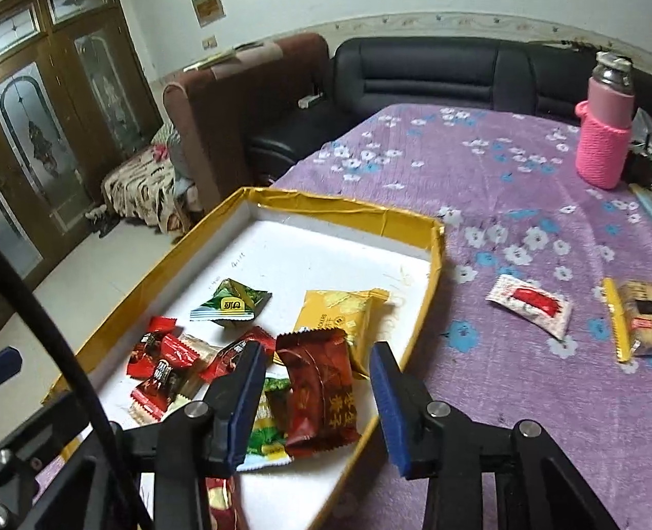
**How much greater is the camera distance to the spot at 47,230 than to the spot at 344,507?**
1.805 meters

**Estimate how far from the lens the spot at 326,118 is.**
1.346 meters

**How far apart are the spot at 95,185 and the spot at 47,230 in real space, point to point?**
0.627 meters

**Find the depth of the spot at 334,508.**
0.143 meters

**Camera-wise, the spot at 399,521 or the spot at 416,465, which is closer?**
The spot at 416,465

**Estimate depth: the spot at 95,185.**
2.285 meters

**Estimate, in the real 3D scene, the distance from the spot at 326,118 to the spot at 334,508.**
1.453 meters

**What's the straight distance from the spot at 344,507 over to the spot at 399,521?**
0.033 meters

